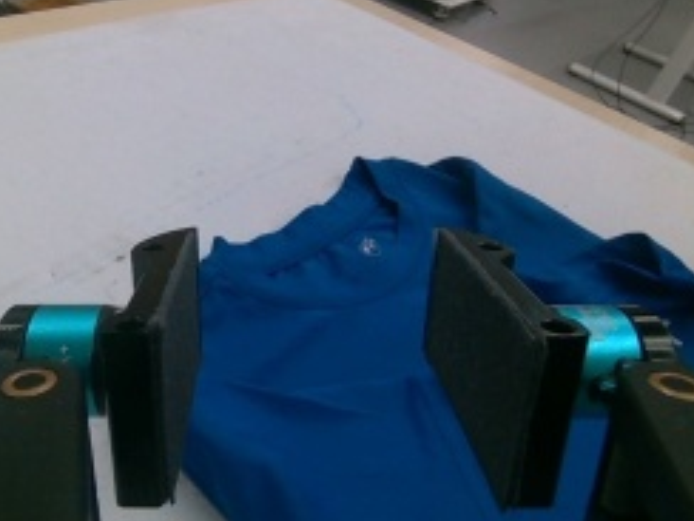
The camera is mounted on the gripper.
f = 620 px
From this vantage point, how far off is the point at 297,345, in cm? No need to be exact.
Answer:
25
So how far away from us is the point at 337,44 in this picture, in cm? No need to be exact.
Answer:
52
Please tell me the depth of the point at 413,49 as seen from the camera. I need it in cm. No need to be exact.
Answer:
56
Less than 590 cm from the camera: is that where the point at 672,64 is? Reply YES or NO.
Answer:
YES
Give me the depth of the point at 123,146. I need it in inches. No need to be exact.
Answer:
13
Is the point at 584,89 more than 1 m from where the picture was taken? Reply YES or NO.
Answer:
YES
